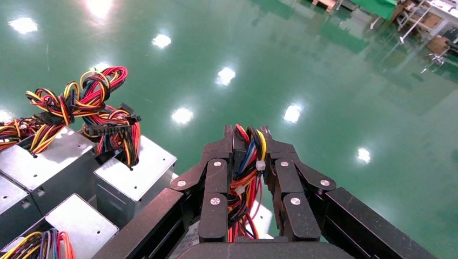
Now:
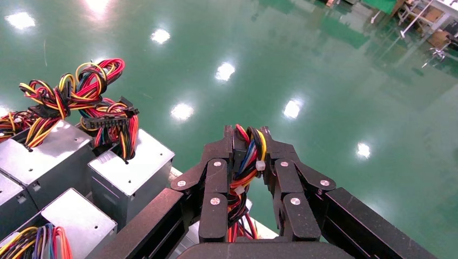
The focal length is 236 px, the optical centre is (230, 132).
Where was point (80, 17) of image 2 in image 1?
[82, 22]
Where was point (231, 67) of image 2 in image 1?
[232, 72]
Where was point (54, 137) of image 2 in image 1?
[58, 144]
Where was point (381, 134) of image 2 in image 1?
[381, 139]
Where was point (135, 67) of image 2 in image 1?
[137, 71]
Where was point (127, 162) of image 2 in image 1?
[132, 168]
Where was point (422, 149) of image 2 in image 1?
[422, 154]
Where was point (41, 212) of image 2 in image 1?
[45, 217]
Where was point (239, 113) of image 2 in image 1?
[239, 117]
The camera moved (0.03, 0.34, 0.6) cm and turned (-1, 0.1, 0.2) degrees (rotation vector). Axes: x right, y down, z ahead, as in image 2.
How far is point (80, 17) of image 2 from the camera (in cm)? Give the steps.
In image 1: (82, 22)
Lens distortion: small
With the camera's turn undone = (82, 22) rotated by (1, -0.1, -0.2) degrees = (80, 17)
Parallax in x = 80 − 80 = 0 px, too small to triangulate
Estimated depth ≈ 200.6 cm
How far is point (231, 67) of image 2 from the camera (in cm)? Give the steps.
In image 1: (232, 72)
Lens distortion: small
With the camera's turn undone = (232, 72) rotated by (1, -0.1, -0.2) degrees = (231, 68)
Parallax in y = 68 − 67 = 1 px, too small to triangulate
Estimated depth ≈ 234.3 cm
